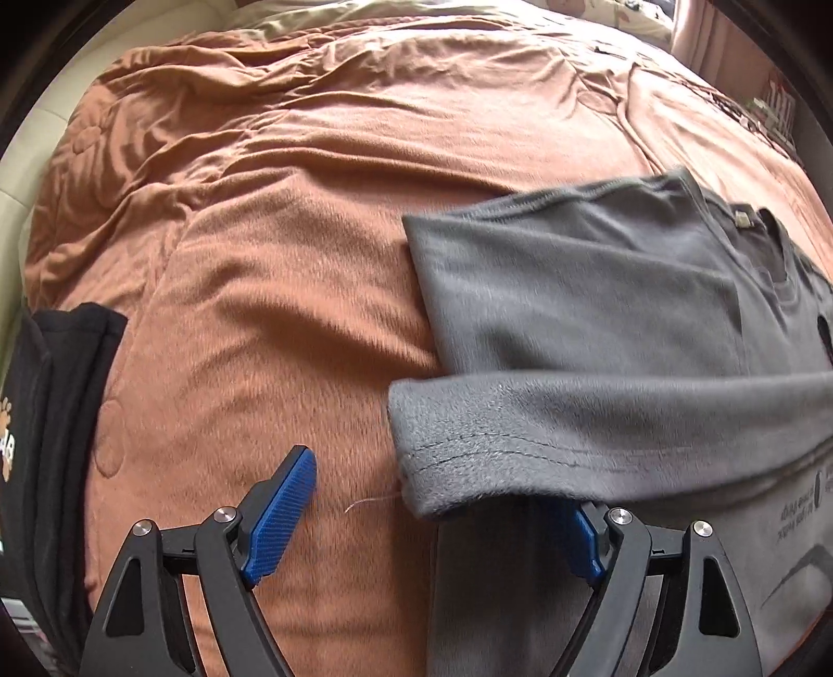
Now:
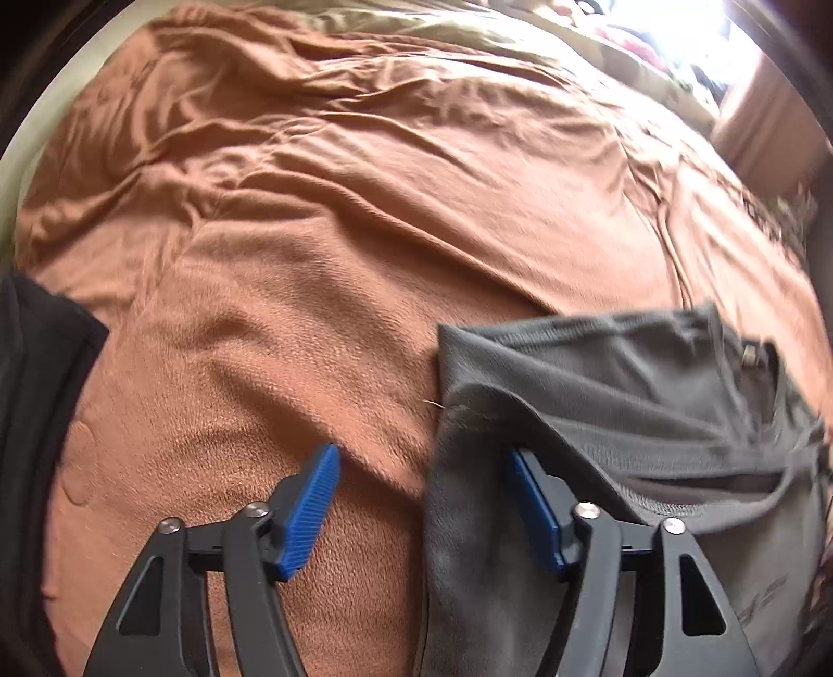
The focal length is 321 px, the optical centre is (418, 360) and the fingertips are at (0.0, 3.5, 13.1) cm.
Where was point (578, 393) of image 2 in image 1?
[550, 246]
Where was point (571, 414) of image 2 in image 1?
[546, 262]
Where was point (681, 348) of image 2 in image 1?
[657, 207]
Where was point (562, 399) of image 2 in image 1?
[534, 252]
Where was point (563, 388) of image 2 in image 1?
[533, 243]
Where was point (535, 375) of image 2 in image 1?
[501, 236]
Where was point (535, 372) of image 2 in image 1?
[501, 234]
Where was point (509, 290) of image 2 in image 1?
[468, 184]
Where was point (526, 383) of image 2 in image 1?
[494, 243]
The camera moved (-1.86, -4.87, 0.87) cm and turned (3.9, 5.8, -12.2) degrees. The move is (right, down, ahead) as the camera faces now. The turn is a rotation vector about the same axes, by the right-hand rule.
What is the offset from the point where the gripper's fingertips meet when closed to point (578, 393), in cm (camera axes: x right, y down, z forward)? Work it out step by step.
Match in image 1: (550, 246)
Lens distortion: too large to triangulate
Depth ≈ 14.2 cm
Right of the camera ≈ 7.8 cm
Down from the camera ≈ 1.6 cm
Offset = (right, down, depth) - fingertips = (7.8, 1.6, 14.2) - (0.0, 3.5, 13.1) = (7.8, -1.9, 1.1) cm
Between the fingers? no
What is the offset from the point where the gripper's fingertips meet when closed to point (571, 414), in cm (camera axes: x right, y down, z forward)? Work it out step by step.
Match in image 1: (546, 262)
Lens distortion: too large to triangulate
Depth ≈ 13.9 cm
Right of the camera ≈ 7.3 cm
Down from the camera ≈ 2.6 cm
Offset = (right, down, depth) - fingertips = (7.3, 2.6, 13.9) - (0.0, 3.5, 13.1) = (7.3, -0.9, 0.8) cm
Between the fingers? no
